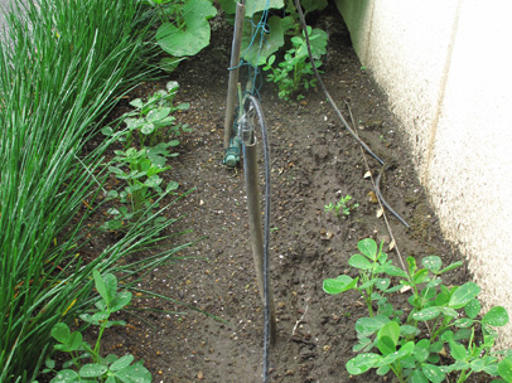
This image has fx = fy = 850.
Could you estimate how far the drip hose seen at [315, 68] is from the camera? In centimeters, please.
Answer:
The depth is 203.5 cm.
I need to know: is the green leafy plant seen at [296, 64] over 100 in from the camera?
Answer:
no
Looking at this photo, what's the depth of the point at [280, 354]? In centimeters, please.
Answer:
Approximately 146.3 cm.
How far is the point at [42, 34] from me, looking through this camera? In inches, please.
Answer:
I'd say 71.3 in.
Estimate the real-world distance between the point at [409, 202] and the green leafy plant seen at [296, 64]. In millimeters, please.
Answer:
About 489 mm.
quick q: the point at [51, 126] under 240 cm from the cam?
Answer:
yes
